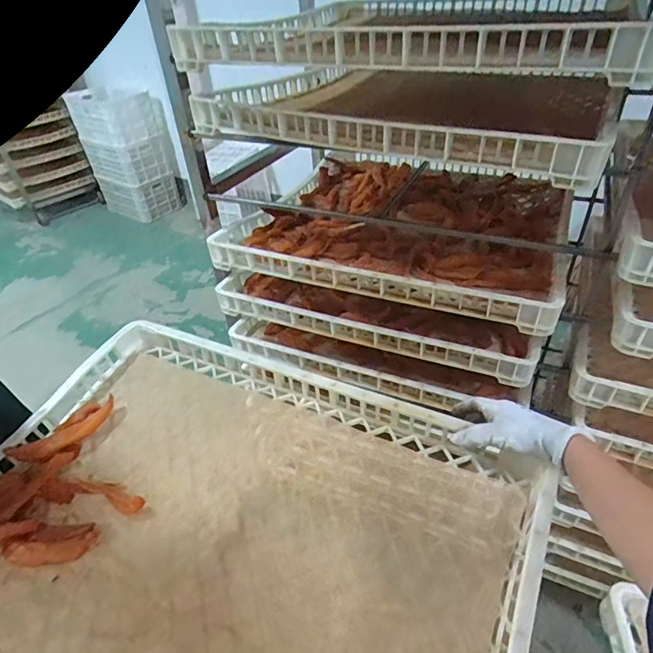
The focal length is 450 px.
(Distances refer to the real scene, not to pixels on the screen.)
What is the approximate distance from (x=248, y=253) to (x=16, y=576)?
605mm

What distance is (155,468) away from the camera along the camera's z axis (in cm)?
61.7

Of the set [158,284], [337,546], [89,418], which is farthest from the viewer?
[158,284]

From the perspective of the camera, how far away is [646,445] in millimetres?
767

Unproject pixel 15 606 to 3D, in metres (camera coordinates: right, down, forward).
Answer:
(-0.338, 0.305, 0.498)

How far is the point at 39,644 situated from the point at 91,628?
52 millimetres

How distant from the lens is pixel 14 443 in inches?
25.39

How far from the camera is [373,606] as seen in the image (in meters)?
0.468

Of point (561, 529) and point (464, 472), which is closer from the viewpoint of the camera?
point (464, 472)

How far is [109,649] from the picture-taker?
43.6 cm

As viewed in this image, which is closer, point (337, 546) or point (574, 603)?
point (337, 546)

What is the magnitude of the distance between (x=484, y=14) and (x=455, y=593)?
3.867 ft

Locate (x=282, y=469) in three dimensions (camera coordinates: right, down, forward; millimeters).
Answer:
(-54, 178, 562)

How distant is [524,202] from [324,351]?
24.73 inches

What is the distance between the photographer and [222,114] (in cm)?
80.0

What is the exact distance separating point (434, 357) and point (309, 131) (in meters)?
0.456

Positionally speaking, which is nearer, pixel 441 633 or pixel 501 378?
pixel 441 633

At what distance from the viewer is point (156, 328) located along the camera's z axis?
76.5cm

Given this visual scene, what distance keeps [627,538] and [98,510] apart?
1.931 feet

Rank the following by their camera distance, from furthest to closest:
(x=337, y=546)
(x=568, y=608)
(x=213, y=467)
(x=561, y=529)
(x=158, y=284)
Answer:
(x=158, y=284), (x=568, y=608), (x=561, y=529), (x=213, y=467), (x=337, y=546)

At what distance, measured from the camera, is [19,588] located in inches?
20.19

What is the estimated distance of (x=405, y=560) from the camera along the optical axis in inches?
19.52

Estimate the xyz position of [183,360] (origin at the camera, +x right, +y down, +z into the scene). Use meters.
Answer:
(-0.237, 0.057, 0.756)
